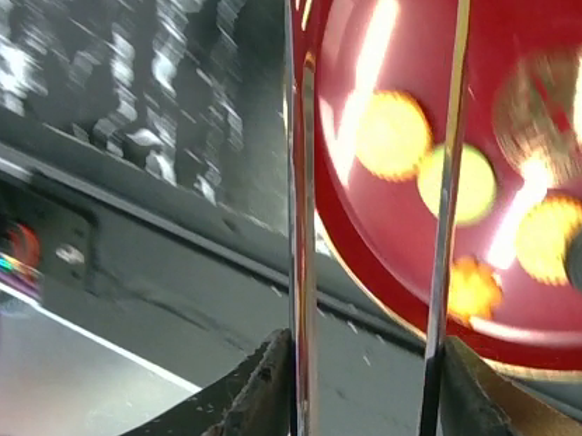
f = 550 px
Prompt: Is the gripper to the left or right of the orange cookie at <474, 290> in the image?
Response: left

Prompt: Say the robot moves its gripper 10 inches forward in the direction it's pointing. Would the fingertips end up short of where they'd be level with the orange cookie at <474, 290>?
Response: nope

